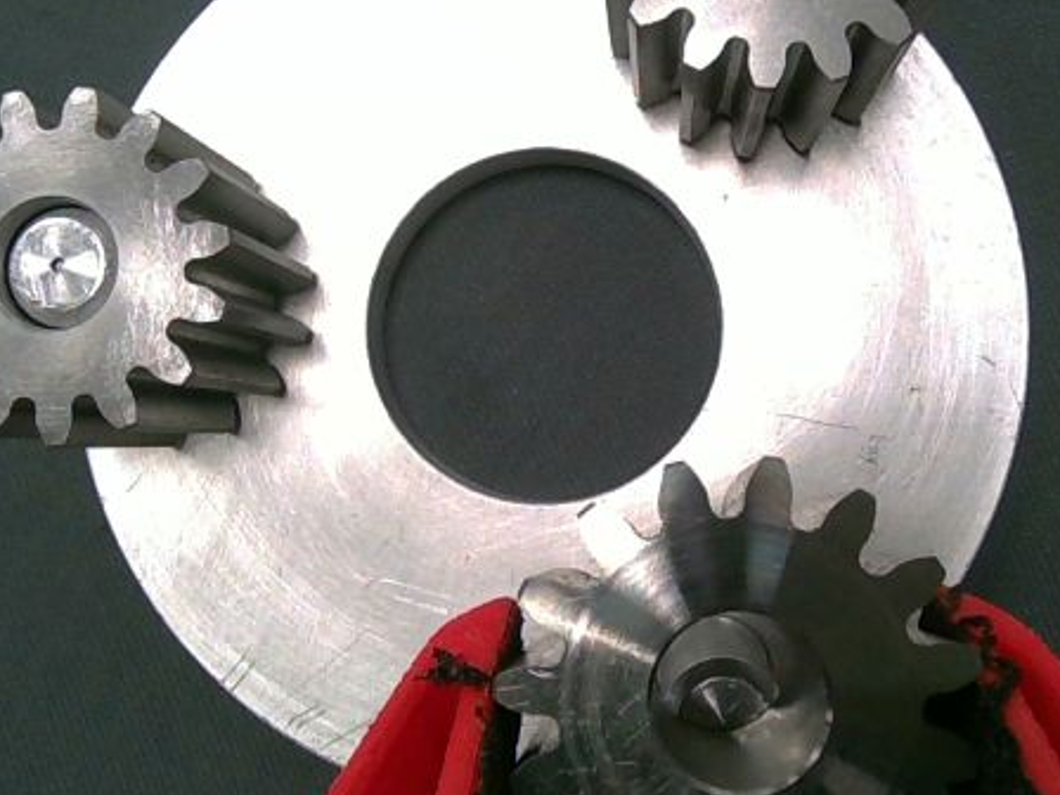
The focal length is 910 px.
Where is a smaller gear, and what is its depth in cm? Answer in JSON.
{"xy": [95, 261], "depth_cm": 10.9}
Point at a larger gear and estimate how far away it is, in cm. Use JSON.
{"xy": [737, 682], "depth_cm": 7.7}
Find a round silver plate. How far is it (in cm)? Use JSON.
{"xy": [415, 43], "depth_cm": 13.6}
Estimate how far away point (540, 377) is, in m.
0.139
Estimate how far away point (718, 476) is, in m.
0.132
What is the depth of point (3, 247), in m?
0.110
